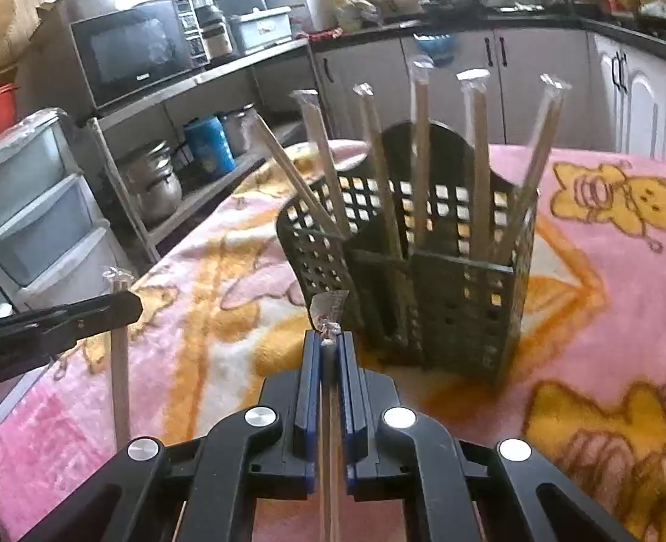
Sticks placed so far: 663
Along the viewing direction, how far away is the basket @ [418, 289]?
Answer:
23.2 cm
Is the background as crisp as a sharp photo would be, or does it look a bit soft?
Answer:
The background looks a bit soft rather than crisp.
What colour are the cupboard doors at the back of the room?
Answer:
The cupboard doors are white or pale grey.
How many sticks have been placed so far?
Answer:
So far, 663 sticks have been placed.
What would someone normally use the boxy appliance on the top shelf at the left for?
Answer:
It is normally used for heating up food.
